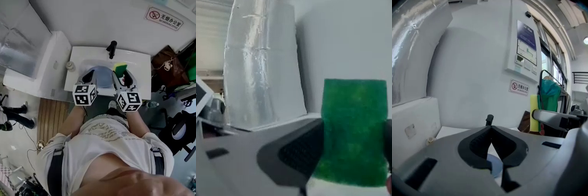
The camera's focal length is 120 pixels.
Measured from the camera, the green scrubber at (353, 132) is 4 in away.
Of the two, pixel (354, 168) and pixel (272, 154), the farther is pixel (354, 168).
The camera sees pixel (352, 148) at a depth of 4 in.
